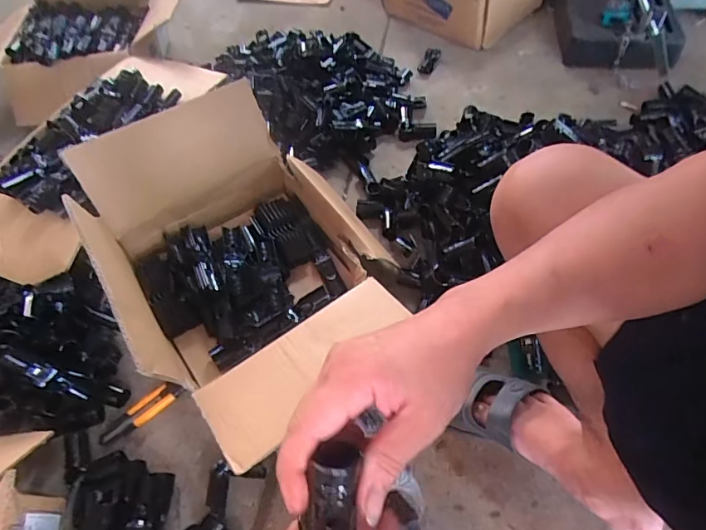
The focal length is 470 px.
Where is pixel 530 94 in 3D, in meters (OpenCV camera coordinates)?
(0.418, -0.402, 1.109)

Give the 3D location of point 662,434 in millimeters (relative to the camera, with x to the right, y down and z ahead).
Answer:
(277, 152, 422)

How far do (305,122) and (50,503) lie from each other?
0.80m

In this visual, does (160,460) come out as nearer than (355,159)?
Yes

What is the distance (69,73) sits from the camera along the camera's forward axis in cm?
120.4

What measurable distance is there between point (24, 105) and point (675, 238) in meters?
1.44

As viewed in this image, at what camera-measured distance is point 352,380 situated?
0.27 meters

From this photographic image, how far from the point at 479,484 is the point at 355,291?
1.038 feet

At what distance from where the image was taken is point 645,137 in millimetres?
931

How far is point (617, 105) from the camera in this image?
105.1 centimetres

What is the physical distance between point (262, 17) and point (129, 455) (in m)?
1.44

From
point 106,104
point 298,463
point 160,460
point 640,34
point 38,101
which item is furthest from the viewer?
point 38,101

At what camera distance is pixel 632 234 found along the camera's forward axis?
1.070 ft

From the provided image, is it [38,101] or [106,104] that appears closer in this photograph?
[106,104]

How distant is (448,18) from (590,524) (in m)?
1.16

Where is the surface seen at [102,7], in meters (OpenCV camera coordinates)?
(-0.800, -0.821, 1.504)

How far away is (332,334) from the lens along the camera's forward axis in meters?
0.66

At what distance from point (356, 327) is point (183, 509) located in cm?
35.5

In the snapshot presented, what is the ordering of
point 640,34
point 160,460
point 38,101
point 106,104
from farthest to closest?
point 38,101
point 640,34
point 106,104
point 160,460

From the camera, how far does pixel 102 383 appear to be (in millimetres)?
741

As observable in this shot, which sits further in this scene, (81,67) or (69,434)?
(81,67)

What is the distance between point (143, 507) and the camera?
2.102 ft

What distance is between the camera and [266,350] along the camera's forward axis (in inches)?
25.86
